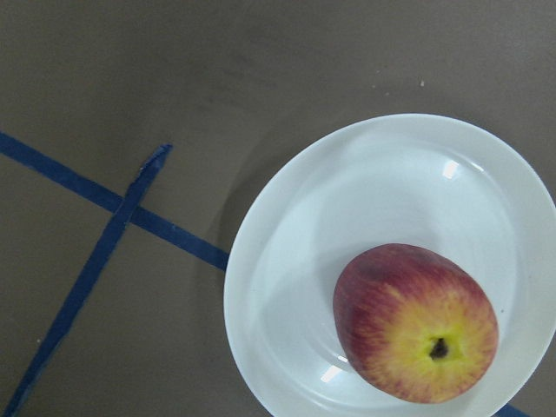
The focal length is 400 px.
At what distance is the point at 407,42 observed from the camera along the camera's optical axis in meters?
0.206

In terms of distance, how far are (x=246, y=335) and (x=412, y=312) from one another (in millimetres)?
87

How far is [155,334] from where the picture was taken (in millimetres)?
217

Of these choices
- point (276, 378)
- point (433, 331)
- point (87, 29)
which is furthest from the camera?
point (276, 378)

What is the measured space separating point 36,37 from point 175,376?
186 millimetres

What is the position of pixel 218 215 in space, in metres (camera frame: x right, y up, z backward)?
(-0.031, -0.003, -0.211)

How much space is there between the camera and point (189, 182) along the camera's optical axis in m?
0.207

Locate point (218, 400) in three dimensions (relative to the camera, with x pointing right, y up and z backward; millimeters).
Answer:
(-33, -107, -226)

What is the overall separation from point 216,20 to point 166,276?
132 mm

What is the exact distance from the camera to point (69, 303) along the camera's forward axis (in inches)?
8.28

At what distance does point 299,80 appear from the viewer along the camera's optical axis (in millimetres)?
204

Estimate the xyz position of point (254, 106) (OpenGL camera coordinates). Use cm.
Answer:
(-1.2, 5.3, -20.4)

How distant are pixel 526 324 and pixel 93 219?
24.1cm

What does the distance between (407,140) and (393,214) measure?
0.127ft

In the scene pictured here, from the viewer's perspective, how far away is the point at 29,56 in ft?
0.627

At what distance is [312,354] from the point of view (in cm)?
21.8

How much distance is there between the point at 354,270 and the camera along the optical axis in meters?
0.198

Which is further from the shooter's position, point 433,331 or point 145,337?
point 145,337

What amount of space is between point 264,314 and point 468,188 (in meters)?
0.127

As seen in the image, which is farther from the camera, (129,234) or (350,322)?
(129,234)

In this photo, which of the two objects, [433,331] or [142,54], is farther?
[142,54]

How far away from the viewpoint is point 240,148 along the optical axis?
0.207 metres

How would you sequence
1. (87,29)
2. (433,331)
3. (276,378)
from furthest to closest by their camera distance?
1. (276,378)
2. (87,29)
3. (433,331)
